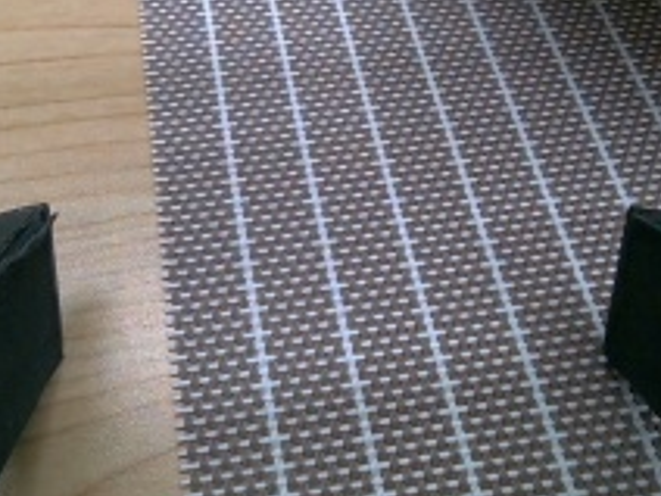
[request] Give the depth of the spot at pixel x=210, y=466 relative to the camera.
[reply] around 9.5 centimetres
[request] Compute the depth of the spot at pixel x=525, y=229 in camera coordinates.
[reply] around 11.4 centimetres
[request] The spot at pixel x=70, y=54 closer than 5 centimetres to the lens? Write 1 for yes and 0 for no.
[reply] 0
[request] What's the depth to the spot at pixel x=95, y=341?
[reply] around 10.1 centimetres
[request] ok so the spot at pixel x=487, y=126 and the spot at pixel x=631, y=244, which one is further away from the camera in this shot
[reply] the spot at pixel x=487, y=126
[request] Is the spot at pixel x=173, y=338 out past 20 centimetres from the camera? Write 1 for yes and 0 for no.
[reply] 0
